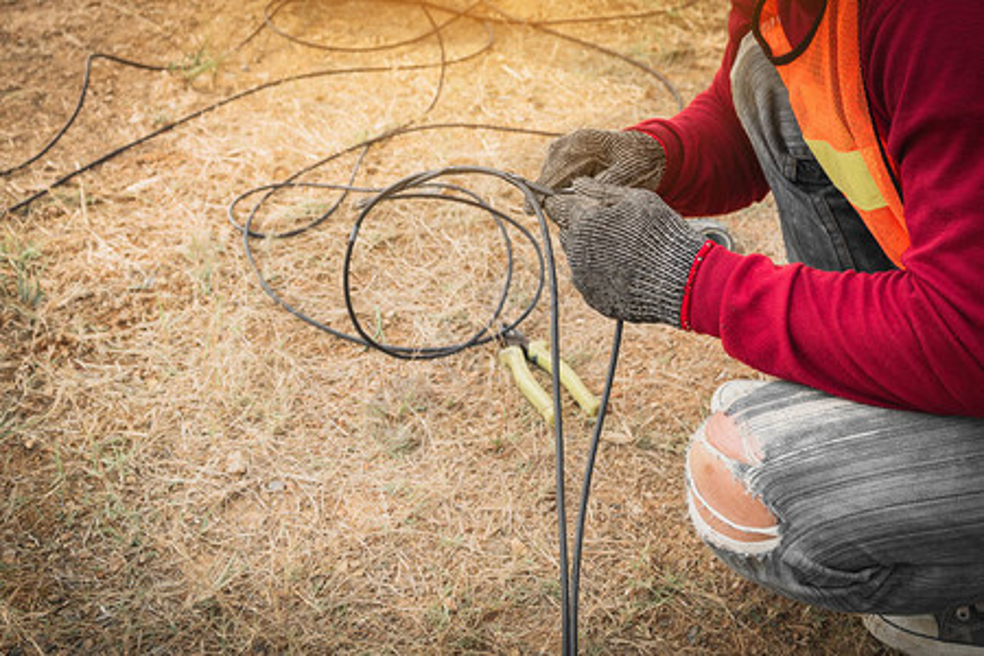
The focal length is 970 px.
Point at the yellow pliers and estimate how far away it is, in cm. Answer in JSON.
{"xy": [543, 361], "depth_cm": 109.4}
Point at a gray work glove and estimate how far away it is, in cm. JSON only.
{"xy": [626, 250], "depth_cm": 75.6}
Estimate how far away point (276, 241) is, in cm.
128.4
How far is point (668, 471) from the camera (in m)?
1.02
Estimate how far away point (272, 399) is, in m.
1.08
